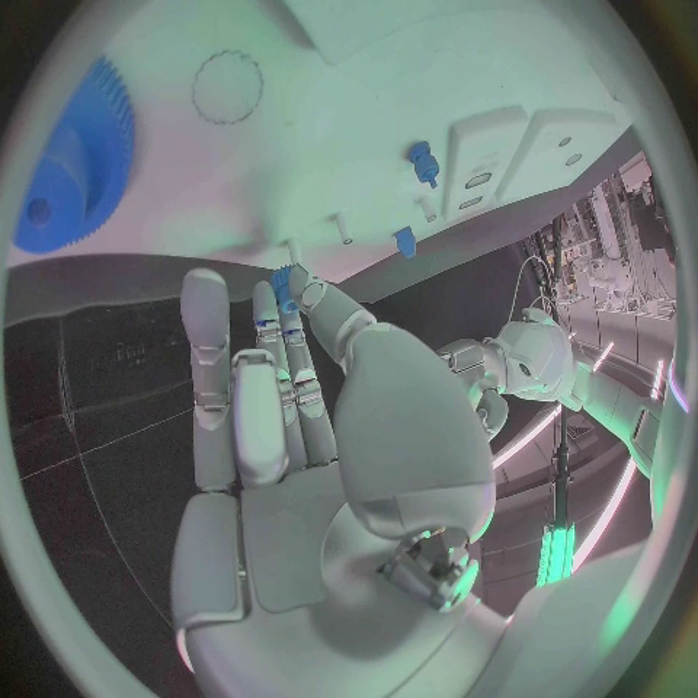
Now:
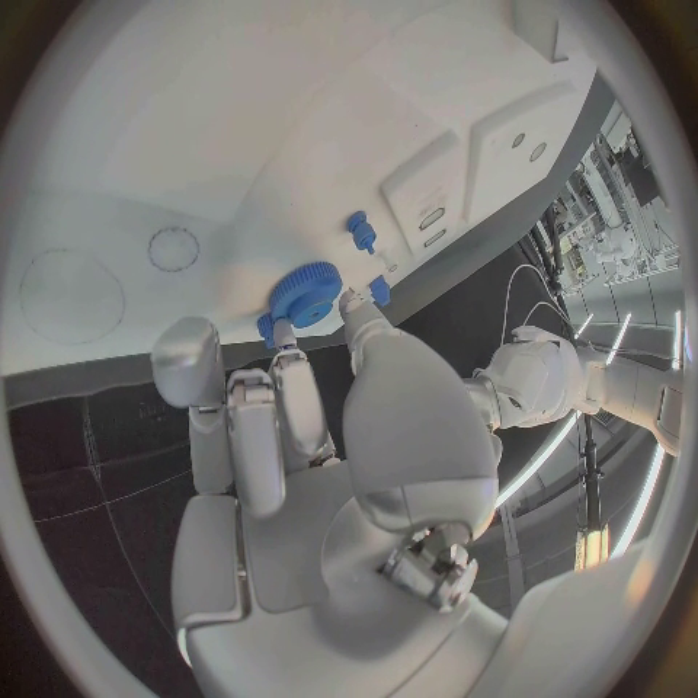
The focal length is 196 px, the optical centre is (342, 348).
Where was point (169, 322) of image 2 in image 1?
[181, 206]
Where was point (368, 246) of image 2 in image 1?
[431, 179]
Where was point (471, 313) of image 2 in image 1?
[469, 296]
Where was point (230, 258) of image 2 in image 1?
[288, 132]
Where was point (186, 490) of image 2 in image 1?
[164, 439]
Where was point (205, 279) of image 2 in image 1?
[248, 152]
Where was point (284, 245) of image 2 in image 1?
[348, 144]
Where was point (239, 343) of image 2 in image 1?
[250, 266]
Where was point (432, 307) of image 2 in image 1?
[432, 282]
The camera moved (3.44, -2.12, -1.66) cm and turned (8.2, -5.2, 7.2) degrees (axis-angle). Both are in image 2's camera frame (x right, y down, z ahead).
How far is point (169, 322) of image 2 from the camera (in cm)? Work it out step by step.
In image 1: (181, 206)
Lens distortion: too large to triangulate
Depth: about 9.6 cm
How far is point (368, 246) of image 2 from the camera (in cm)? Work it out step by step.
In image 1: (431, 179)
Lens distortion: too large to triangulate
Depth: about 11.4 cm
